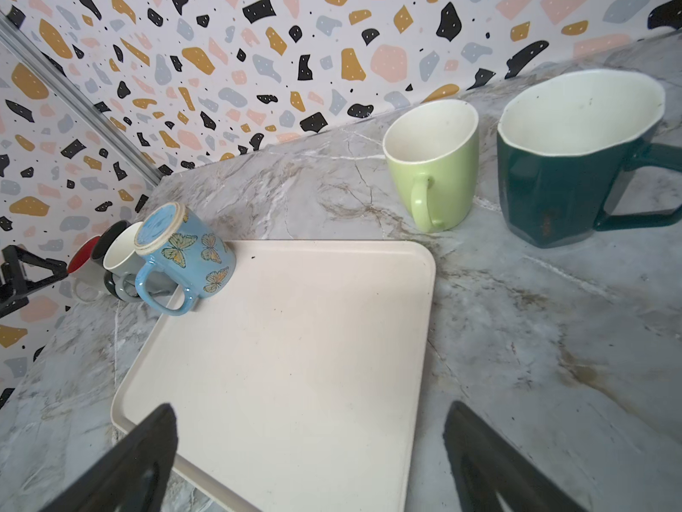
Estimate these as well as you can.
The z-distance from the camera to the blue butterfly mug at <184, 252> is 35.1 cm.
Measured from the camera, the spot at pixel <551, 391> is 22.4 cm away.
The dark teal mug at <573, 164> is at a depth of 19.4 cm.
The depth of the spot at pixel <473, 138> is 24.9 cm.
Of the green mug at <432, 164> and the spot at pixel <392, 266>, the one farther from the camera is the spot at pixel <392, 266>.
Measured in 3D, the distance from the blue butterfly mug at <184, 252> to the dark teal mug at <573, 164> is 38.3 cm.
